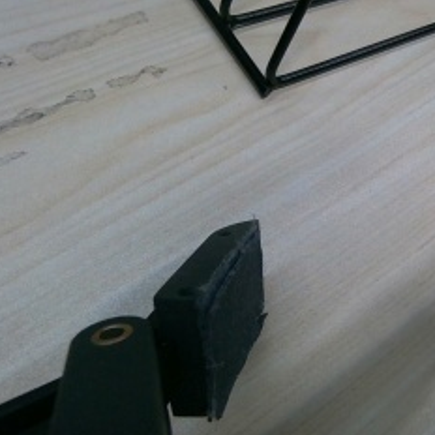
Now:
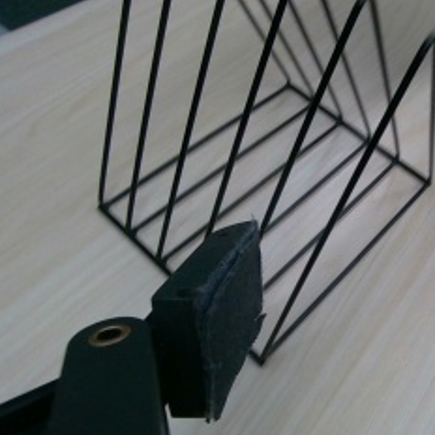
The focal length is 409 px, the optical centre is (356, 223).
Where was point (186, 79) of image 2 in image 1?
out of view
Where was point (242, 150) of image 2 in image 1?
out of view
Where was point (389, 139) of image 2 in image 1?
out of view
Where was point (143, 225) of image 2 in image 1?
out of view
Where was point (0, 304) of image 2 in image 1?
out of view
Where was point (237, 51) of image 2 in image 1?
out of view
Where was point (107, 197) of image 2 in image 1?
out of view
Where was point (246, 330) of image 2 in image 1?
on the gripper
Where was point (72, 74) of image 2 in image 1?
out of view
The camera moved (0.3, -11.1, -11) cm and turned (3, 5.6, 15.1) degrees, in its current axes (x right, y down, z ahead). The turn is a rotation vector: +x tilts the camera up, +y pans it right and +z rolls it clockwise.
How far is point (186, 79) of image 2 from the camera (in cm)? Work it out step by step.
Match in image 1: out of view, so can't triangulate
Estimated depth: about 36.6 cm
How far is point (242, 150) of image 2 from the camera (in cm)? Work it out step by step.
Match in image 1: out of view, so can't triangulate
Estimated depth: about 33.1 cm
